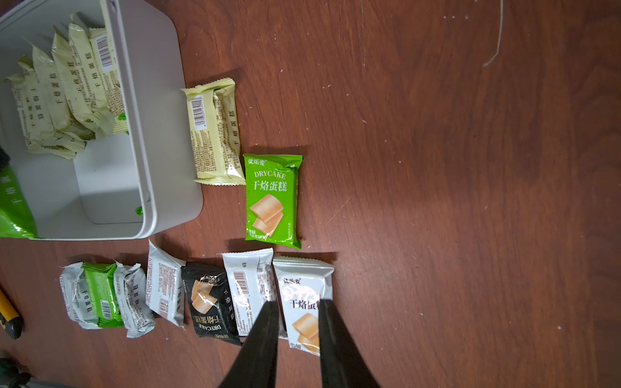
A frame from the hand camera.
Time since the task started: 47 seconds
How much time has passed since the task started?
47 seconds have passed.
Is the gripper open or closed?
The gripper is open.
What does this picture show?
It shows small snack packets on a brown wooden surface beside a pale bin holding more packets, with two black gripper fingers at the bottom edge.
At what distance from the camera does the pale yellow packet seen at (215,134) appear?
roughly 17.9 cm
Does the pale yellow packet seen at (215,134) surpass 10 cm in width? Return a boolean.
false
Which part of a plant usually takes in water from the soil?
The roots
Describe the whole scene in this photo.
A reddish-brown wood-grain surface is seen from above, with a pale open bin at the upper left containing pale yellow and green packets. Other packets in white, black, green and pale yellow lie on the surface near the bin, some of them in a rough row. Two dark gripper fingers reach in from the bottom, and the right side of the surface is mostly empty.
